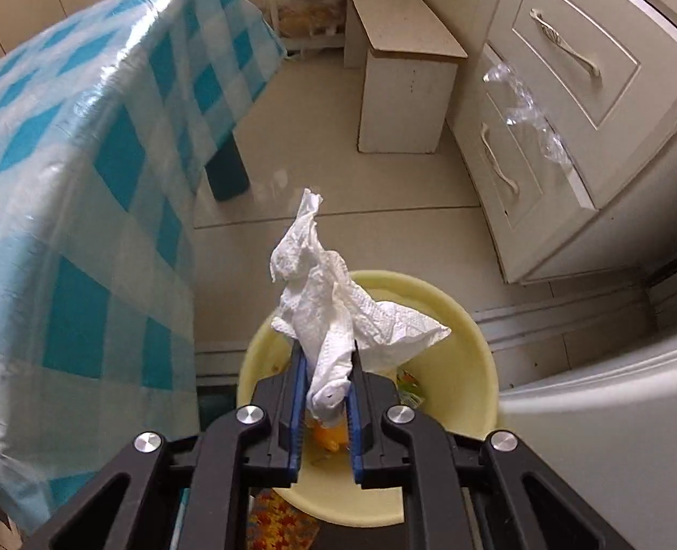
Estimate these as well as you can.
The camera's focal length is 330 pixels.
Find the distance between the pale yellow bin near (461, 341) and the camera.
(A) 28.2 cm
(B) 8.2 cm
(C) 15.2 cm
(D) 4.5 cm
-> A
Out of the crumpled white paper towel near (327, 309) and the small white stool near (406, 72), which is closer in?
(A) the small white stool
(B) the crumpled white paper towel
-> B
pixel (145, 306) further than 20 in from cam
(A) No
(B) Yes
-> A
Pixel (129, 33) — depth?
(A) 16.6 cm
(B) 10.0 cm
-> A
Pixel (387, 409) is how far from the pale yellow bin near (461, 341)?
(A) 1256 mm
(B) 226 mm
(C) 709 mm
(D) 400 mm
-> B
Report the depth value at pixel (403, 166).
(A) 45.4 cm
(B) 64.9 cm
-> B
